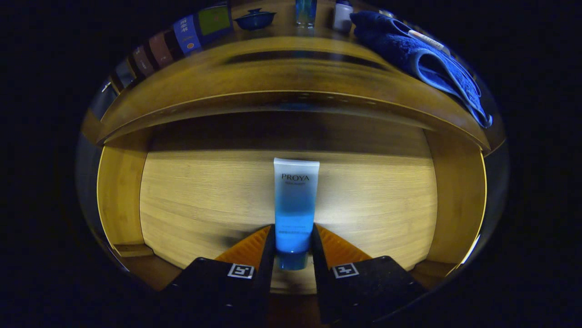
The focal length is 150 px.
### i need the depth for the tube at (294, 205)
about 0.127 meters

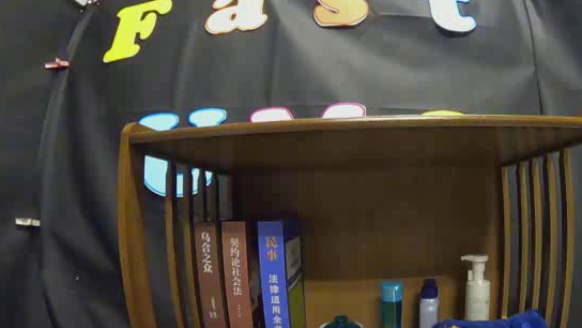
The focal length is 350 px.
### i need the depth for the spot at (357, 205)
about 0.649 meters

